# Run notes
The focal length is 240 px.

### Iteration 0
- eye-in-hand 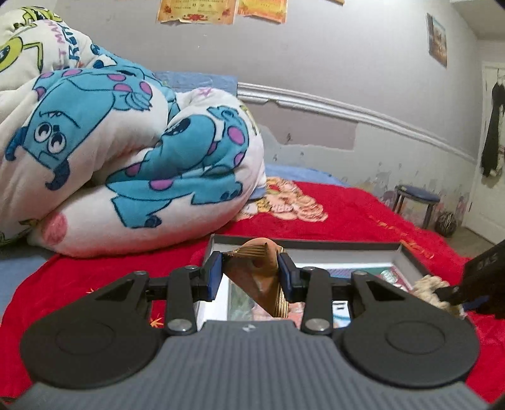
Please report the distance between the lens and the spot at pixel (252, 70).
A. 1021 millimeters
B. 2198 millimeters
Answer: A
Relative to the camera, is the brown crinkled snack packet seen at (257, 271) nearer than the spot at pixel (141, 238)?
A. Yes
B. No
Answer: A
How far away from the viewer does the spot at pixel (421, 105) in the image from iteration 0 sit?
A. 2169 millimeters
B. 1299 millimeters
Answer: B

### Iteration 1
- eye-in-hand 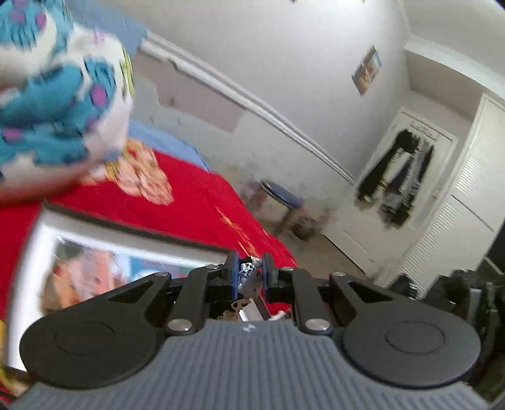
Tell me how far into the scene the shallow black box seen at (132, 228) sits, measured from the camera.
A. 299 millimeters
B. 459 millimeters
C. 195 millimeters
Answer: A
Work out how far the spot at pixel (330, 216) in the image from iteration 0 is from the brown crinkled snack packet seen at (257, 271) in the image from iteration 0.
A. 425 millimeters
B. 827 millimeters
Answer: A
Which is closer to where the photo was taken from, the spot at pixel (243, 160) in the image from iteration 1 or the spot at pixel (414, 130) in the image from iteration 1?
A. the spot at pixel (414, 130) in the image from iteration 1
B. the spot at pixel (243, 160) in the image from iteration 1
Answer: B
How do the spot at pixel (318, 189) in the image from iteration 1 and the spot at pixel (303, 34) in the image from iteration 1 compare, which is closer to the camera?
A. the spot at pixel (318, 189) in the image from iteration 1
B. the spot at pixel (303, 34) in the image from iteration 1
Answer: B
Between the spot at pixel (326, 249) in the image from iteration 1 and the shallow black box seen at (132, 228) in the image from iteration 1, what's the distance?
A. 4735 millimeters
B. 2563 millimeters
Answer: B
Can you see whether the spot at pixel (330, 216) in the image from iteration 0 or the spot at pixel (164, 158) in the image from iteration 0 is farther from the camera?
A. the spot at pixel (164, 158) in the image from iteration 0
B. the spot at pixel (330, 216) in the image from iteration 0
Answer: B
